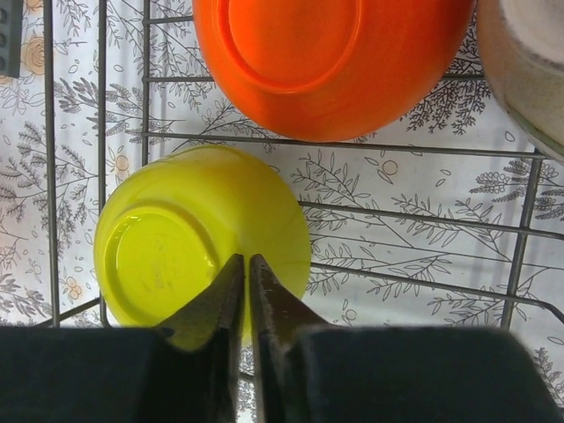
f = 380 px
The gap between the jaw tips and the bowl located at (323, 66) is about 8 centimetres.
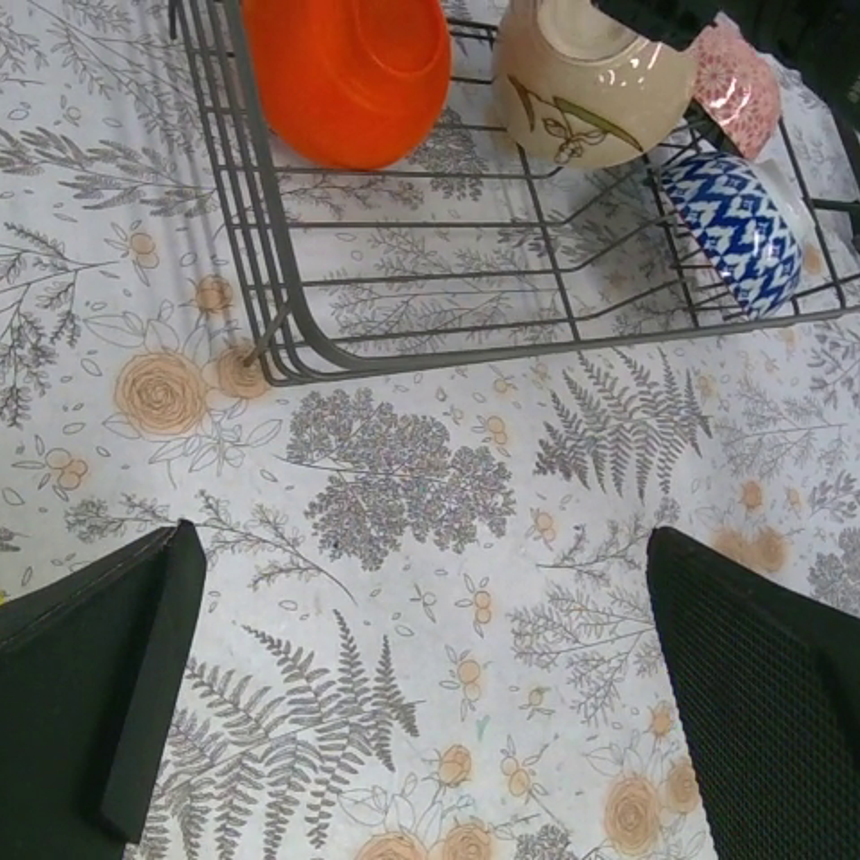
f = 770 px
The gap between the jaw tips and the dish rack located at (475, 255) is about 33 centimetres.
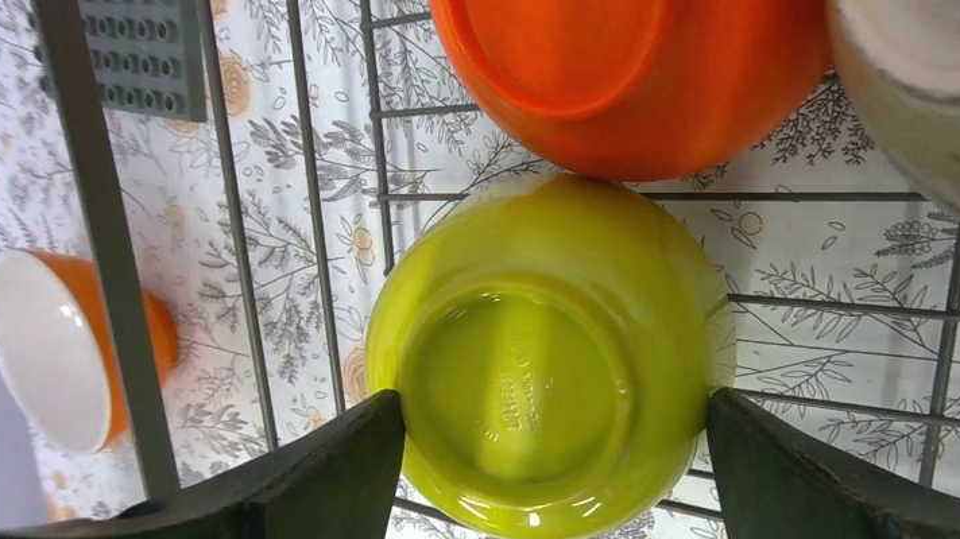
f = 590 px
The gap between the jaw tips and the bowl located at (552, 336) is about 3 centimetres.
